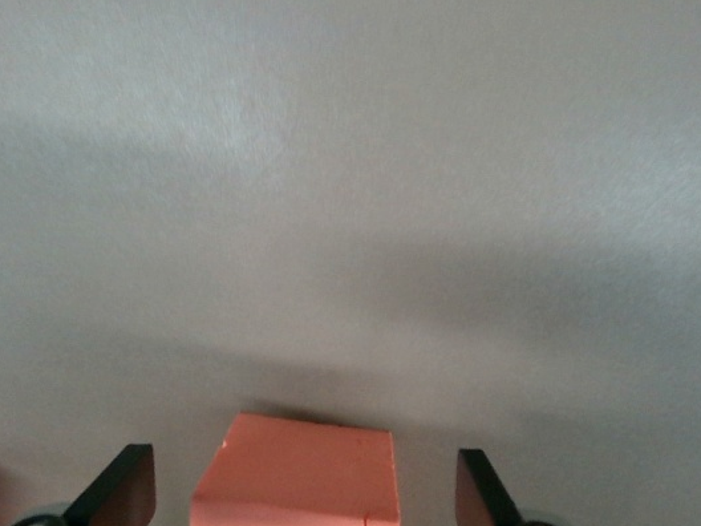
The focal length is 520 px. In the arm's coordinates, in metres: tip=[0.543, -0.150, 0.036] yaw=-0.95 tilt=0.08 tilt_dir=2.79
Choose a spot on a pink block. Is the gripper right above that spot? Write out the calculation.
Pink block: pixel (295, 513)
Where the gripper would land: (306, 475)
Error right in the image ~ 0.000 m
Error up in the image ~ 0.000 m
Image right, in the arm's axes = (cos(yaw), sin(yaw)) = (cos(-0.95), sin(-0.95)) = (0.582, -0.813)
Image up, in the arm's axes = (-sin(yaw), cos(yaw)) = (0.813, 0.582)
Move = error right * image right + error up * image up = 0.000 * (0.582, -0.813) + 0.000 * (0.813, 0.582) = (0.000, 0.000) m
Target = tip + move = (0.543, -0.150) + (0.000, 0.000) = (0.543, -0.150) m
Distance to move = sqrt(0.000**2 + 0.000**2) = 0.000 m
Lined up (within 0.02 m)? 0.000 < 0.02, so yes
